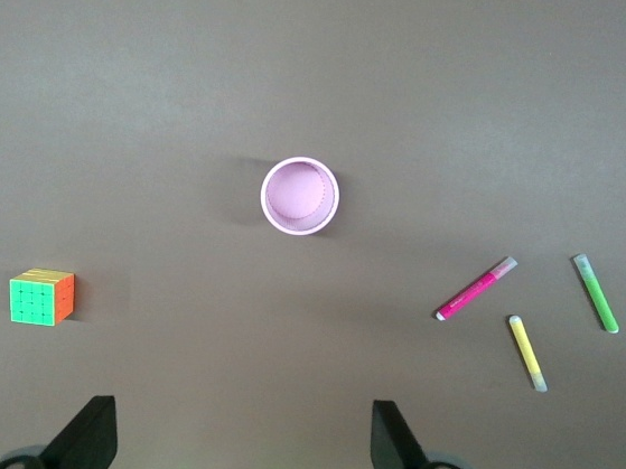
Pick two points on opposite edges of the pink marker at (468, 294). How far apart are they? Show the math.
Physical size ≈ 13.4 cm
Opposite edges: (438, 318), (513, 260)
Apparent size = √((513 − 438)² + (318 − 260)²) = 95 px
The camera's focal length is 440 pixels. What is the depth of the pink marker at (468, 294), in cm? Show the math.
Distance = focal length × physical size ÷ apparent size = 440 × 13.4 ÷ 95 = 62.1 cm
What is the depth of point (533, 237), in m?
0.613
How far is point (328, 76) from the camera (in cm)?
56.4
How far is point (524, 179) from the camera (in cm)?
59.4
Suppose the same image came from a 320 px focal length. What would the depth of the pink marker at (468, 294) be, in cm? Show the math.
Distance = focal length × physical size ÷ apparent size = 320 × 13.4 ÷ 95 = 45.1 cm
